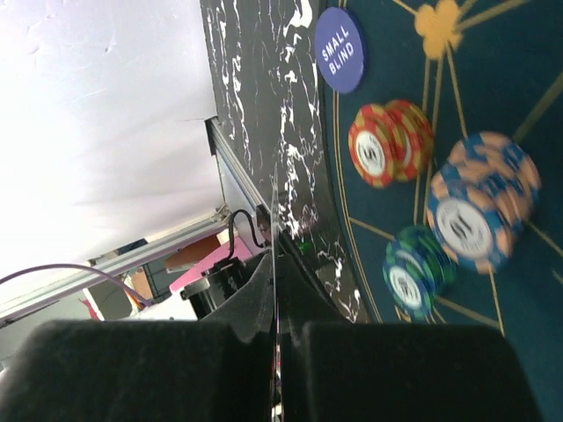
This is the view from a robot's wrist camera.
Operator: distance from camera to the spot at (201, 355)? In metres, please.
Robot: That's 0.032 metres.
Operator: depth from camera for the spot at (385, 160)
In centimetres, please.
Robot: The spot at (385, 160) sits about 18.3 centimetres away.
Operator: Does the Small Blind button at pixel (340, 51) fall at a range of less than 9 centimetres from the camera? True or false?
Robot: false
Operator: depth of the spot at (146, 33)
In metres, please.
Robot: Estimated at 0.478 metres.
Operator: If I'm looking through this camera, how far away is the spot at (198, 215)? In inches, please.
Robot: Depth: 33.7 inches.
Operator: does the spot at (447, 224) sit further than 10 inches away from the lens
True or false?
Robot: false
